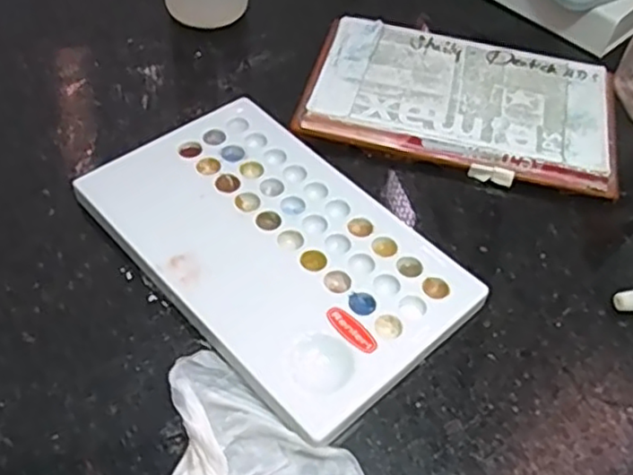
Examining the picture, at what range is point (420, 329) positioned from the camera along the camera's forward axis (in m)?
0.25

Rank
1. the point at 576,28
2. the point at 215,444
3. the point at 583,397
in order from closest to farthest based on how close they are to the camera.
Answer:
the point at 215,444 < the point at 583,397 < the point at 576,28

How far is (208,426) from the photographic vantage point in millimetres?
221

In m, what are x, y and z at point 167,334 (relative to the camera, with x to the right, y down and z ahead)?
(-0.056, 0.037, 0.253)

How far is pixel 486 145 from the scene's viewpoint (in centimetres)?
31.1

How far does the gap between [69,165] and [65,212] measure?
30mm

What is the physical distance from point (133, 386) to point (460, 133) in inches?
7.24

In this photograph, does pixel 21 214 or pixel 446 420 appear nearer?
pixel 446 420

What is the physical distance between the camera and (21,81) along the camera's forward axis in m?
0.34

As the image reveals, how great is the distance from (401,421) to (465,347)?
4.1 centimetres

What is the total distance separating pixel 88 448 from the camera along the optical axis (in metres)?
0.23

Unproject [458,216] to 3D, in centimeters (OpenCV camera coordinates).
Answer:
(6.4, -0.9, 30.1)

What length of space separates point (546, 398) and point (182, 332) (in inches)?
5.41

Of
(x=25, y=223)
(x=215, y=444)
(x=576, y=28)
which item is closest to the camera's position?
(x=215, y=444)

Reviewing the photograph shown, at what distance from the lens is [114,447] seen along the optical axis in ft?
0.74

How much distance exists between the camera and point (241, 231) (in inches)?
10.82

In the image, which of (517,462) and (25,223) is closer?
(517,462)

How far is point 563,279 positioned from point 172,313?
161 mm

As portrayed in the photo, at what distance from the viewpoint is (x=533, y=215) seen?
0.30 m

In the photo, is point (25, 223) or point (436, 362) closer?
point (436, 362)

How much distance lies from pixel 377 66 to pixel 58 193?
0.17 metres

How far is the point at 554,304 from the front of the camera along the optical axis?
272 mm

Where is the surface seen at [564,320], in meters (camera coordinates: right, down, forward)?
(0.099, 0.033, 0.267)
